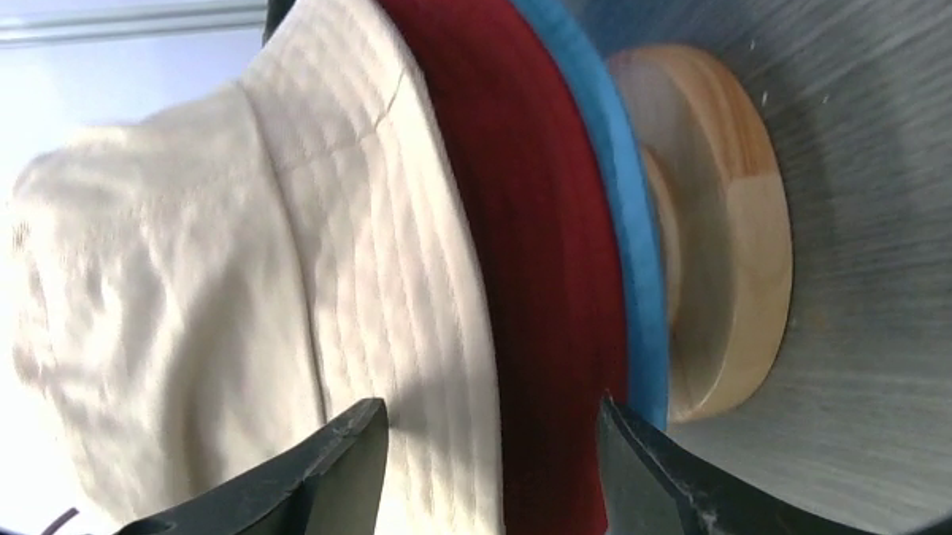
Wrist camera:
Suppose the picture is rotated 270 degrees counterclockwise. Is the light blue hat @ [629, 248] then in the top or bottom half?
bottom
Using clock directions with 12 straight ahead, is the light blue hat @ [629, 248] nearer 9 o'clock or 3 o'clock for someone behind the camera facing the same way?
3 o'clock
